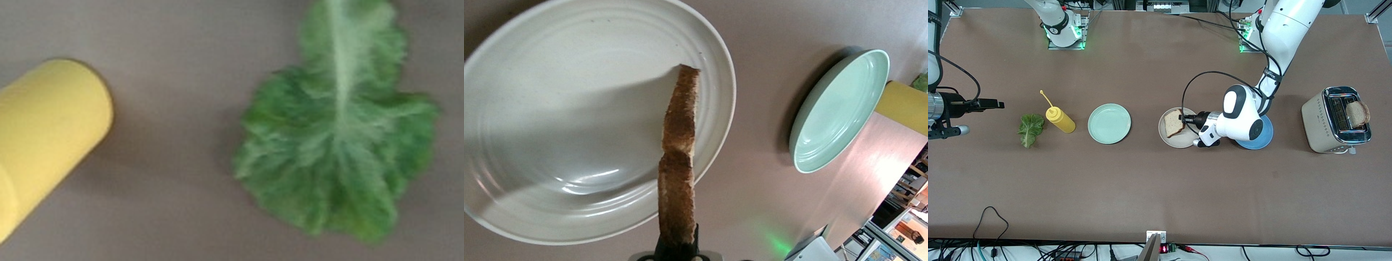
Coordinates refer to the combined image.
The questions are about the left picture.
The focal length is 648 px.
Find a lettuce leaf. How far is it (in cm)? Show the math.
Pixel: (339, 129)
Edge pixels: (289, 223), (399, 23)
Apparent size = sqrt((399 - 289)**2 + (223 - 23)**2) = 228 px
True size ~ 14.3 cm
Distance from the camera = focal length * true size / apparent size = 648 * 14.3 / 228 = 40.6 cm
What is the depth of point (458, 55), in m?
0.366
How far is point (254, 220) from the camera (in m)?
0.449
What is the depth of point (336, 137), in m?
0.389
